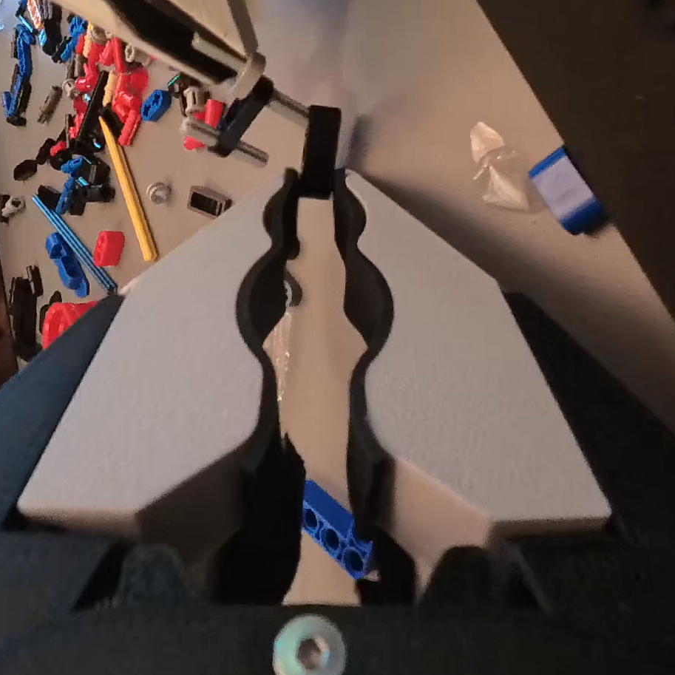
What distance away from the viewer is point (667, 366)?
0.105m

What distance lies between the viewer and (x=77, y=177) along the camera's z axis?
0.815ft

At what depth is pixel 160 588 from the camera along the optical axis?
0.061m

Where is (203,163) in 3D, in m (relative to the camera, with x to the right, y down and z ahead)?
(-0.045, -0.060, 0.191)

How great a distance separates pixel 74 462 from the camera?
0.071m

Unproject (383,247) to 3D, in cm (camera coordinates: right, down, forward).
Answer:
(0.8, -1.7, 10.5)

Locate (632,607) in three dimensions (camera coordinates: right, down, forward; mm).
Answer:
(27, 24, 62)

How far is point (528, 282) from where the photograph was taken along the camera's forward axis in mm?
120

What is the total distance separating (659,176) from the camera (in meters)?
0.085

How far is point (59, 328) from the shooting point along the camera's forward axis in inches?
9.53

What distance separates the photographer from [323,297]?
160 mm

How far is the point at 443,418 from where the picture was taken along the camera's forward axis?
0.078 m
